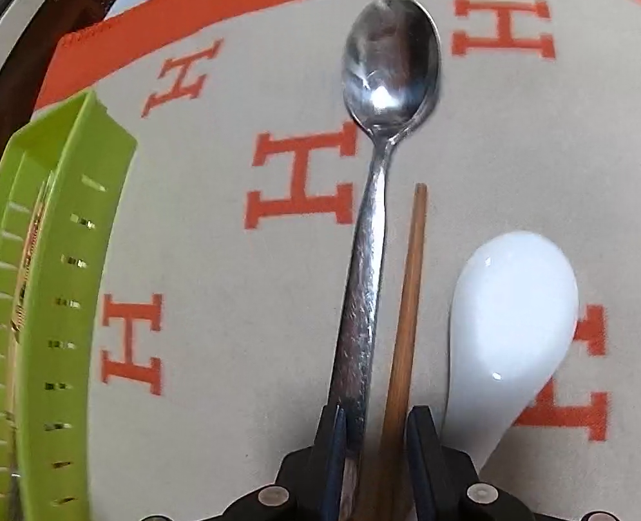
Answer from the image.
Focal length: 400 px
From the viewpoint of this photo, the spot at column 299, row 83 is 17 centimetres away.
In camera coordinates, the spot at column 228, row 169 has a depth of 17 centimetres.
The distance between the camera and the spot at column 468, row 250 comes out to 13 centimetres.
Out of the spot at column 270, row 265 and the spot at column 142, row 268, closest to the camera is the spot at column 270, row 265.
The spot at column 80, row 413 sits 17 centimetres from the camera.
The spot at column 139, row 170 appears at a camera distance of 20 centimetres.
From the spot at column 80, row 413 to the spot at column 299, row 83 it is 20 centimetres.
